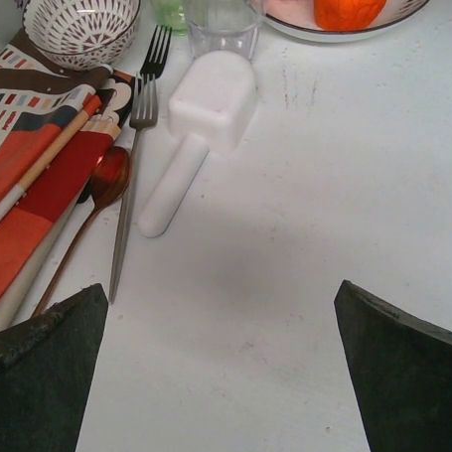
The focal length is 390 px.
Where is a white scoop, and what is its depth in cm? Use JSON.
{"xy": [213, 99], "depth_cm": 32.8}
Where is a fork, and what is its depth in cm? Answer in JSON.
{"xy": [145, 113], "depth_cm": 37.6}
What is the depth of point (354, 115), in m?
0.361
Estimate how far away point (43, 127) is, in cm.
33.7
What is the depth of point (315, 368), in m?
0.271
